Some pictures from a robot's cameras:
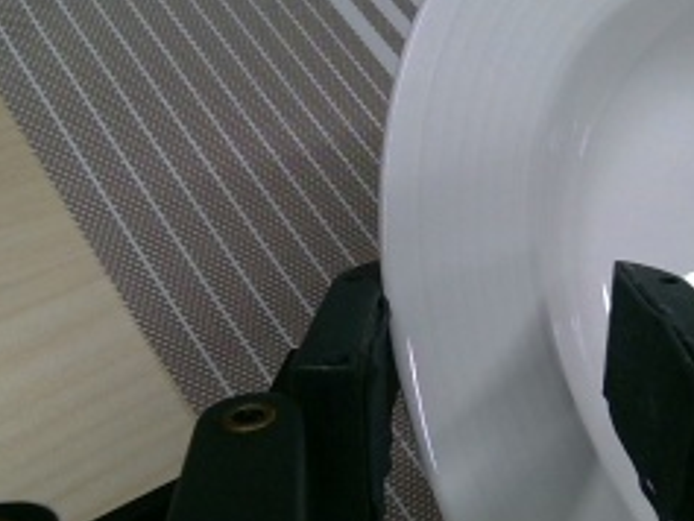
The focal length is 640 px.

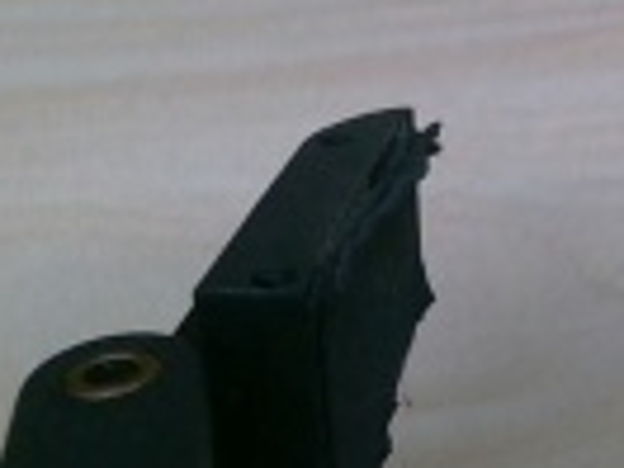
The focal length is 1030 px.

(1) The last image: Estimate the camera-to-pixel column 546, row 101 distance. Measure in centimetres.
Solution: approximately 16.6 cm
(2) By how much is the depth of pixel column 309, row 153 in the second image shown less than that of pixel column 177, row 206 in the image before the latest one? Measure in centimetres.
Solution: 14.6 cm
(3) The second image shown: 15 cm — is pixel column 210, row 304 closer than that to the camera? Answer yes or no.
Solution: yes
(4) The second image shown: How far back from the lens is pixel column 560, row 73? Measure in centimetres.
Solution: approximately 16.8 cm
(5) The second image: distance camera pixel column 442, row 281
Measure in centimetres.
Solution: approximately 15.6 cm
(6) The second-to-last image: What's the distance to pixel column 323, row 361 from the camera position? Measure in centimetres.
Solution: approximately 7.5 cm
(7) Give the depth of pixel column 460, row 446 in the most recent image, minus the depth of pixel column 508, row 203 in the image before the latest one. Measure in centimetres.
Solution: 4.9 cm
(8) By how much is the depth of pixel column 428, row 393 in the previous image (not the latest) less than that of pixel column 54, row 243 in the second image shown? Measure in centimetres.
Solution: 8.0 cm
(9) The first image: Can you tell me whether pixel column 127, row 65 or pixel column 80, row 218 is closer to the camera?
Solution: pixel column 80, row 218
